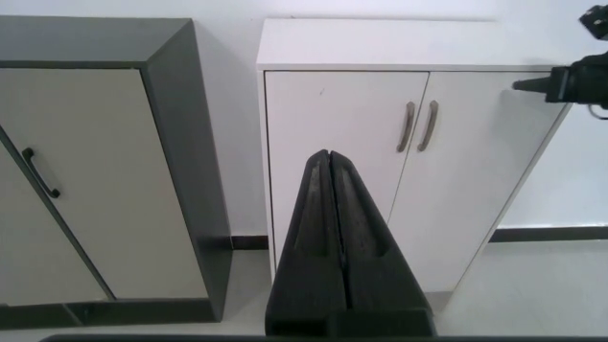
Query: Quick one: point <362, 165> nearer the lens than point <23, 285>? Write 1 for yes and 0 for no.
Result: 1
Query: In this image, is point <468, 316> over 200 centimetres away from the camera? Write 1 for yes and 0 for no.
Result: 0
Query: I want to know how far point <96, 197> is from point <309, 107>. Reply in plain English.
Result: About 42 centimetres.
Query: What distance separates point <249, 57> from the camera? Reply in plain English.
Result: Approximately 70 centimetres.
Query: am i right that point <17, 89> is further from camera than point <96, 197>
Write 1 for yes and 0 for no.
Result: 0
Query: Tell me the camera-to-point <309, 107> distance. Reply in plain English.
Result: I'd estimate 48 centimetres.
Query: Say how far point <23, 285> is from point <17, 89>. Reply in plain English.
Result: Roughly 54 centimetres in a straight line.
